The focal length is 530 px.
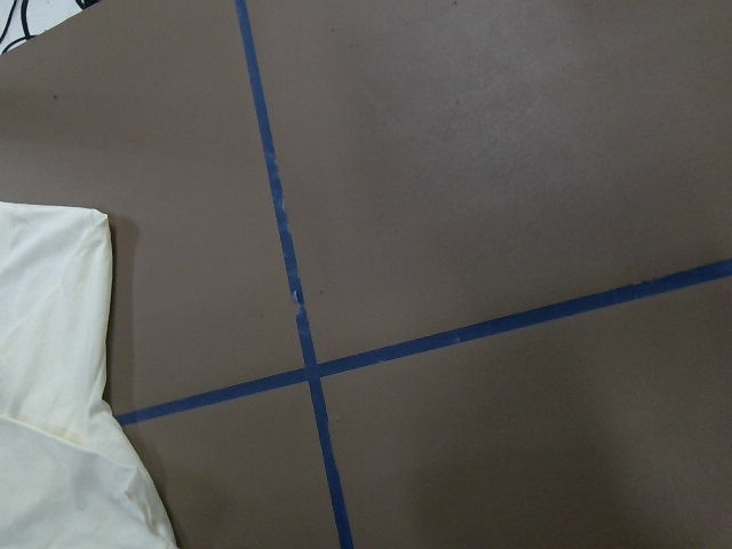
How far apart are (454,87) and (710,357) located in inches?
9.78

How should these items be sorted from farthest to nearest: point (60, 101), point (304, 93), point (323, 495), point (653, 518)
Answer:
point (60, 101)
point (304, 93)
point (323, 495)
point (653, 518)

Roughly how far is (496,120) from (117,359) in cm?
36.8

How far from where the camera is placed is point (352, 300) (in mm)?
395

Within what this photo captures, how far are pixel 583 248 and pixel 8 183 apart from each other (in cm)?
53.8

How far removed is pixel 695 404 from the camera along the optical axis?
318mm

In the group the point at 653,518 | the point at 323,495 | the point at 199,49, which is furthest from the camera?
the point at 199,49

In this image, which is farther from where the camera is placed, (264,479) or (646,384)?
(264,479)

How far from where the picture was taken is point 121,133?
49.0 centimetres

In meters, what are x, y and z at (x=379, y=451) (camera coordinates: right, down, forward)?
(0.008, 0.126, 0.373)

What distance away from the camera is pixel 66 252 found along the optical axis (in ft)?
1.60

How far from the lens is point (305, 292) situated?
408mm

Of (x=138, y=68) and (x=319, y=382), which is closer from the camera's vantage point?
(x=319, y=382)

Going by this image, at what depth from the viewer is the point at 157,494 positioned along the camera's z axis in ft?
1.38

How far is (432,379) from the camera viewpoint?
368 mm

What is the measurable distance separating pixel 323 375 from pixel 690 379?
24.1cm

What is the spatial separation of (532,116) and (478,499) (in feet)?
0.87

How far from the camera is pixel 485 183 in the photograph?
376mm

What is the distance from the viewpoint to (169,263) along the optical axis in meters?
0.45

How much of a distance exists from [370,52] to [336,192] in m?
0.12

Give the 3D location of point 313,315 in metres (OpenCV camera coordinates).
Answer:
(-0.041, 0.032, 0.403)

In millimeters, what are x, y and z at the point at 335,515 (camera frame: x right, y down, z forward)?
(-23, 172, 376)

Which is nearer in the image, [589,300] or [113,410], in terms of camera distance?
[589,300]
